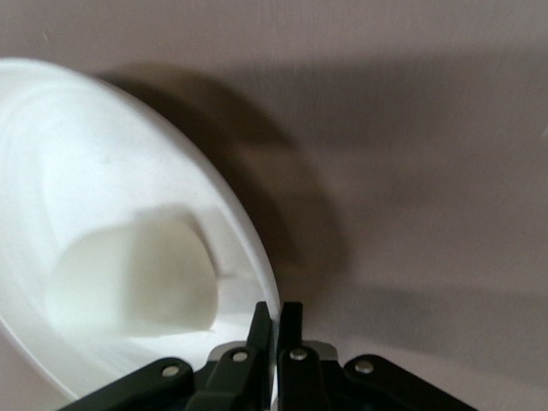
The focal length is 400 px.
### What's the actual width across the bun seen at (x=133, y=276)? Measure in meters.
It measures about 0.053 m.

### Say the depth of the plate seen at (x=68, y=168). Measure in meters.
Approximately 0.199 m.

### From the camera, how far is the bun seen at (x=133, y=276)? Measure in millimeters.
Somewhere near 185 mm.

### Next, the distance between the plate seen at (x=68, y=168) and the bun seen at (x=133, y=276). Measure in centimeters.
Around 6.6 cm.

